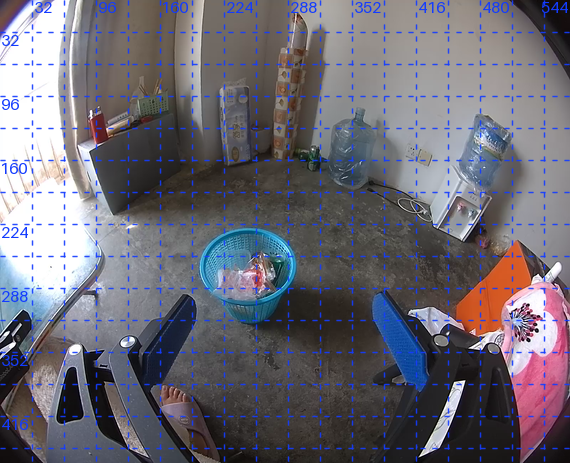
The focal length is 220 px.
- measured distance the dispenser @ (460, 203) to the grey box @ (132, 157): 72.1 inches
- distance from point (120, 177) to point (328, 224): 44.2 inches
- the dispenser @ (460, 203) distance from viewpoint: 36.7 inches
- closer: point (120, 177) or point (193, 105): point (120, 177)
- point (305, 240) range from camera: 37.1 inches
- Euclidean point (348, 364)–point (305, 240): 21.3 inches
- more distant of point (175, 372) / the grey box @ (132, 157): the grey box @ (132, 157)
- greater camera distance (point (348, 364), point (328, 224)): point (328, 224)
